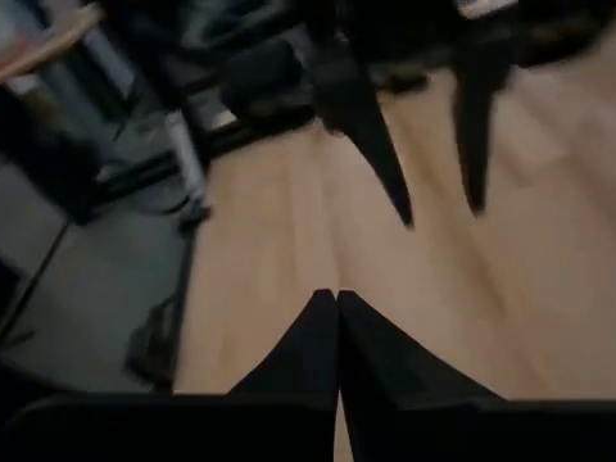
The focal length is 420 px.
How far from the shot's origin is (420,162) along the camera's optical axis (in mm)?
527

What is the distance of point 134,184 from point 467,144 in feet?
2.360

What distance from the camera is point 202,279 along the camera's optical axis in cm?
53.1

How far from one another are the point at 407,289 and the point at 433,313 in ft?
0.122

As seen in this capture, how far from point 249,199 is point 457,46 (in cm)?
45.1

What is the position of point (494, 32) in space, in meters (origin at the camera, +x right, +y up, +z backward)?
(0.080, 0.086, -0.181)

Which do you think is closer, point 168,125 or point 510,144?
point 510,144

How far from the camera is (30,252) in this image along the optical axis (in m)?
2.581

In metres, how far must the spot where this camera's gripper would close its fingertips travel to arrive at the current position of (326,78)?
0.122

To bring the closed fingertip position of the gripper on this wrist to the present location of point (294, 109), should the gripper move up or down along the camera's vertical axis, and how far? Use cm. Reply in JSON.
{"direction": "up", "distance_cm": 8.5}

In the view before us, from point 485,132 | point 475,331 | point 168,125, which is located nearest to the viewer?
point 485,132

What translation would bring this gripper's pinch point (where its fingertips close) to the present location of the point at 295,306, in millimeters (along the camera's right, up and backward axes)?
(-20, -61, -333)

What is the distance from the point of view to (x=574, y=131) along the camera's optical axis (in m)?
0.465

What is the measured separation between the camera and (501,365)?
1.068 ft

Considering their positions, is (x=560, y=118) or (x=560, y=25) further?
(x=560, y=118)

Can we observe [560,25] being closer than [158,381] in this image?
Yes

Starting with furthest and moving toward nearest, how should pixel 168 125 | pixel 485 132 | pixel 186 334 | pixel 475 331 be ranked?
pixel 168 125, pixel 186 334, pixel 475 331, pixel 485 132

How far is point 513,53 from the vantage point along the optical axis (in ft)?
0.616

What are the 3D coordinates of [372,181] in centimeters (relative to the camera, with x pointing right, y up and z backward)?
(8.2, 6.3, -53.5)

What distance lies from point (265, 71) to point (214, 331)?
0.330m

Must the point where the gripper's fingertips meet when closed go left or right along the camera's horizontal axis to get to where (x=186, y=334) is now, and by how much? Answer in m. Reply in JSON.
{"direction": "left", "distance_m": 0.147}

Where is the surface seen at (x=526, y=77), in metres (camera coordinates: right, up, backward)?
(0.292, 0.205, -0.562)

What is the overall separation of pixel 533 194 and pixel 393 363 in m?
0.425

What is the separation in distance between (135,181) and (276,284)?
0.452 meters

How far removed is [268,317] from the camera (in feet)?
1.461

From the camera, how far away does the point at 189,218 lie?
2.079ft

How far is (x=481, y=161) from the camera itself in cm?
18.9
